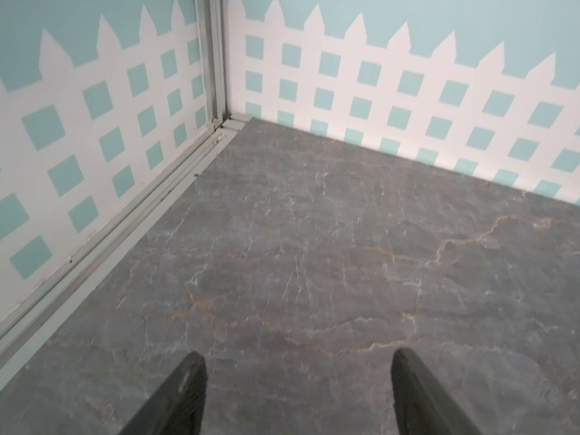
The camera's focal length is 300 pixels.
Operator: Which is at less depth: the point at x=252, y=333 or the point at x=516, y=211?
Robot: The point at x=252, y=333 and the point at x=516, y=211 differ in depth, and the closer of them is the point at x=252, y=333.
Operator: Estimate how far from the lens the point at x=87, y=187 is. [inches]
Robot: The depth of the point at x=87, y=187 is 12.9 inches.
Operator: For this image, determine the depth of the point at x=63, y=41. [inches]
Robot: The estimated depth of the point at x=63, y=41 from the camera is 10.2 inches.
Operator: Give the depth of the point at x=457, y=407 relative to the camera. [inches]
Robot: Measured from the camera, the point at x=457, y=407 is 2.8 inches away.
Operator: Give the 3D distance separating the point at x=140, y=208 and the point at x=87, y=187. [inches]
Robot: The distance of the point at x=140, y=208 from the point at x=87, y=187 is about 2.6 inches.
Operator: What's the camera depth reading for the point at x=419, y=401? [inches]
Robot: In camera coordinates, the point at x=419, y=401 has a depth of 3.0 inches.
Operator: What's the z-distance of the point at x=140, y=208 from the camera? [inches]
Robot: The z-distance from the camera to the point at x=140, y=208 is 15.1 inches.
